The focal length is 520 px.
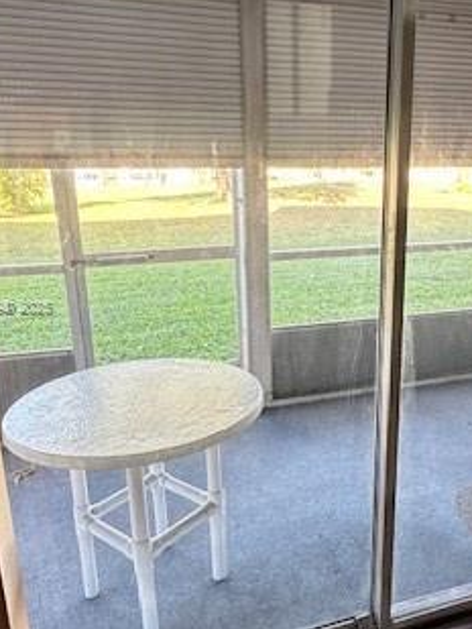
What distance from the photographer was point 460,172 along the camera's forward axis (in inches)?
74.4

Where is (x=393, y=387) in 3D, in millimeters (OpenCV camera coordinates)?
(436, 197, 1359)

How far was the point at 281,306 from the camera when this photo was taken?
230 centimetres

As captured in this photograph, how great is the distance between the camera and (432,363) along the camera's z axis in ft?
7.00

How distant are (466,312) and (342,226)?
28.1 inches

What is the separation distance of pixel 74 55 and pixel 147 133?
1.24 feet

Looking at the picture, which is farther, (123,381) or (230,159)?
(230,159)

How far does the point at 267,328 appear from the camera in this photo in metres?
2.31

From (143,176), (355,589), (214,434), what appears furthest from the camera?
(143,176)

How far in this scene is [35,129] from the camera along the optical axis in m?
1.91

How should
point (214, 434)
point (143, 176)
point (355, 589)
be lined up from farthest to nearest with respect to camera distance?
point (143, 176) → point (355, 589) → point (214, 434)

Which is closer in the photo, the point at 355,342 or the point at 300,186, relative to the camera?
the point at 355,342

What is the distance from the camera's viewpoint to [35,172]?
1755mm

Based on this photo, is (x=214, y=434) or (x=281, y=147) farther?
(x=281, y=147)

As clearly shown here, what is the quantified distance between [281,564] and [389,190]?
1.35 metres

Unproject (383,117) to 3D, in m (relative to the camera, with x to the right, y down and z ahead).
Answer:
(0.36, -0.47, 1.18)

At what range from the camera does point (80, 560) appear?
5.98 ft

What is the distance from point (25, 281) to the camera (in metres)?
1.64

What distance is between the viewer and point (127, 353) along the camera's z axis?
1906 millimetres

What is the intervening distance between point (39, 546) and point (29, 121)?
1458 mm

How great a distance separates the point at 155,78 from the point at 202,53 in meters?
0.24

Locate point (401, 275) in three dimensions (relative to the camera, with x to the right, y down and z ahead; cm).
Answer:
(42, -10, 125)

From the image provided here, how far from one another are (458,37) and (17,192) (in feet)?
5.82
